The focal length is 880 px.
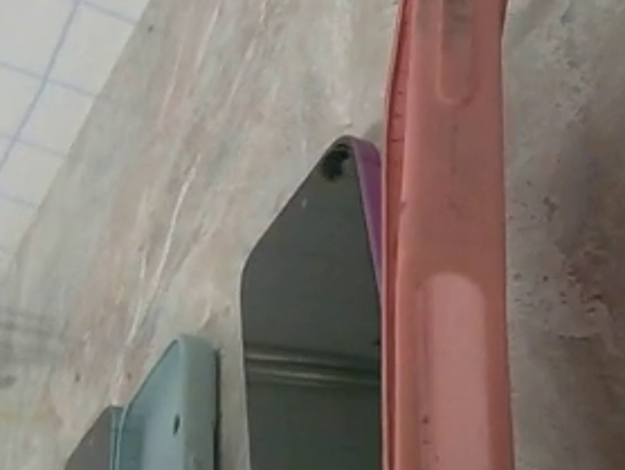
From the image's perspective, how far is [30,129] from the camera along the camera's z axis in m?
0.688

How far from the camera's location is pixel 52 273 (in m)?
0.611

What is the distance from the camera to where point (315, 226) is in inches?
9.24

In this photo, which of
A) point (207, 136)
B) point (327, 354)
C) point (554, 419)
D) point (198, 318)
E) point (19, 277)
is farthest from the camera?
point (19, 277)

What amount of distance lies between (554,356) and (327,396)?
0.065 meters

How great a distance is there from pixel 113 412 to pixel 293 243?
156 millimetres

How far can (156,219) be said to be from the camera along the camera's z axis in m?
0.423

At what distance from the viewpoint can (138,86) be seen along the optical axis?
20.98 inches

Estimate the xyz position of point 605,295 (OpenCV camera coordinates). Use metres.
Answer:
(0.051, 0.011, 0.148)

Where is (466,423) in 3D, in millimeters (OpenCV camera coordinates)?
(13, 16, 75)

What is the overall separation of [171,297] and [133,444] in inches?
2.33

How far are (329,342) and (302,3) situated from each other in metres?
0.156

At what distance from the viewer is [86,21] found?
602 mm

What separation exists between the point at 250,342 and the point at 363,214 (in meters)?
0.059

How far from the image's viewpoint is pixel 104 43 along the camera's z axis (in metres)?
0.618

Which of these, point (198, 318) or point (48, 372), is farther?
point (48, 372)

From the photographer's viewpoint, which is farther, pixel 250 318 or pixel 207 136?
pixel 207 136

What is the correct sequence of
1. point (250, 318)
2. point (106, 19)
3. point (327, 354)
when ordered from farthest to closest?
point (106, 19) → point (250, 318) → point (327, 354)

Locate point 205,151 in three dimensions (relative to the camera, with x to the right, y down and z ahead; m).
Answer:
(-0.044, -0.035, 0.381)

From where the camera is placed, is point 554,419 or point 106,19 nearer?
point 554,419

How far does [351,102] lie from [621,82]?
114 millimetres

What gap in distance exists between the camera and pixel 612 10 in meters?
0.167

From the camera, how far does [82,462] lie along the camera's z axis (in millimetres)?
382
